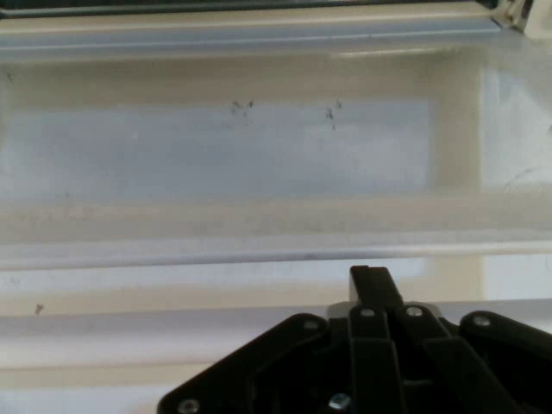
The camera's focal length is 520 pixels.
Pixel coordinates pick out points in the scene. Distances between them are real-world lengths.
As the crow flies, point (345, 159) to point (389, 135) is 4.1 centimetres.
Looking through the camera, point (10, 193) is about 40.4 centimetres away.
Looking through the camera, point (184, 141) is about 41.4 centimetres away.
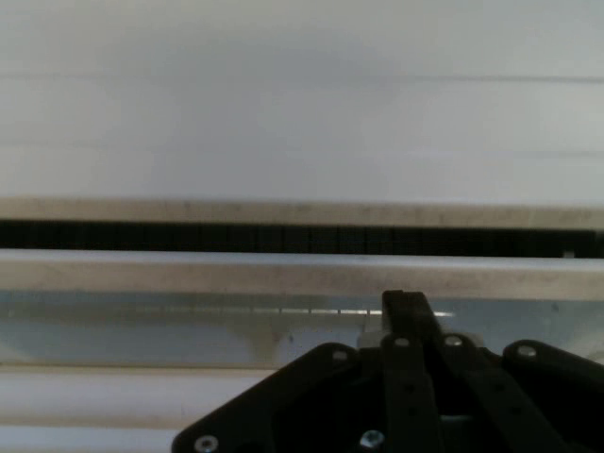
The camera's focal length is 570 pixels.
As the crow flies, point (547, 168) to point (511, 436) is 13.0 centimetres.
Looking through the camera, point (499, 202) is about 19.6 centimetres away.
Looking through the camera, point (126, 102) is about 21.2 centimetres away.
